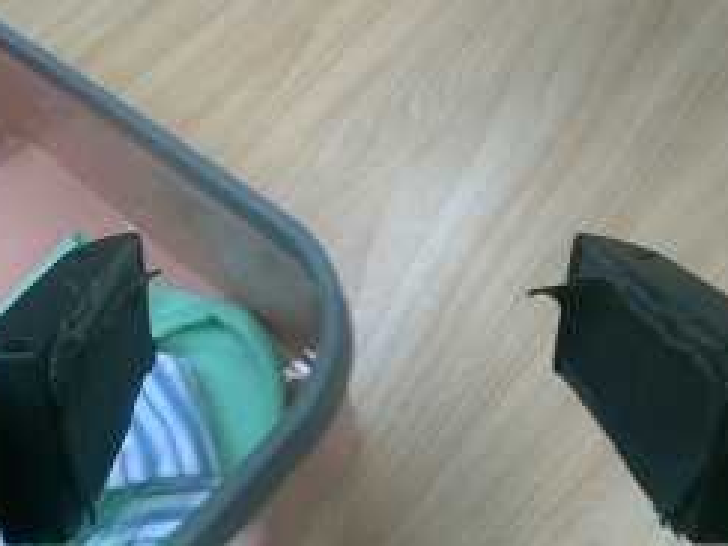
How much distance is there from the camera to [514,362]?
0.737 feet

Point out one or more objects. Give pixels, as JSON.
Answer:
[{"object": "pink bin", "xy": [317, 332]}]

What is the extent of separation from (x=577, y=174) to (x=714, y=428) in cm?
19.6

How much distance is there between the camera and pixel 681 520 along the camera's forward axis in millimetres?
84

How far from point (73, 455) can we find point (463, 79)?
25.8cm

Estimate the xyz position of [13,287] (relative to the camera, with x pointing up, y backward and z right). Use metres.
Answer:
(-0.006, -0.265, -0.150)

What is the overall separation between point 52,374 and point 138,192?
174 mm

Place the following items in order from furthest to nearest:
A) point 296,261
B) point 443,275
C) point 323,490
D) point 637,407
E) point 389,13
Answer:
point 389,13 > point 443,275 > point 323,490 > point 296,261 > point 637,407

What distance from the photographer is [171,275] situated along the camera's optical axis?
0.258 meters

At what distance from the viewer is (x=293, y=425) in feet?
0.431

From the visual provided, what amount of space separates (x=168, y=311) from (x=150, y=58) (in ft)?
0.541

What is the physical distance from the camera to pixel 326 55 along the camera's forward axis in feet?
1.032

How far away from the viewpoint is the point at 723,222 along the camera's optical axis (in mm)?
241

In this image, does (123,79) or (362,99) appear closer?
(362,99)

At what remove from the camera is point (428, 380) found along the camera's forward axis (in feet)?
0.740

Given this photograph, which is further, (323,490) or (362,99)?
(362,99)

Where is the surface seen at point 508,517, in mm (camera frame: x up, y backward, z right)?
(-75, -201, 44)

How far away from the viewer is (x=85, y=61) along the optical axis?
0.340m
